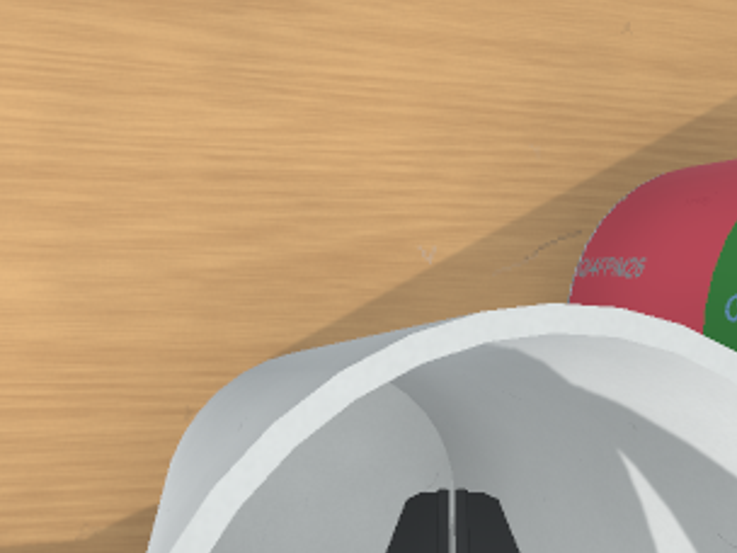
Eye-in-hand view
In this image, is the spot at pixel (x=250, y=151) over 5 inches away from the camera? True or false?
true

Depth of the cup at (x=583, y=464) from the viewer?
6.1 inches

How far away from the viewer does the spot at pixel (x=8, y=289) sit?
7.3 inches

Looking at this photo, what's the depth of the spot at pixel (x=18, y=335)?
7.3 inches

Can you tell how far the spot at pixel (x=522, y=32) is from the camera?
8.4 inches

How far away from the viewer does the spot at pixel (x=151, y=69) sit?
7.5 inches

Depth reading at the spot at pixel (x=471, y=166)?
8.2 inches

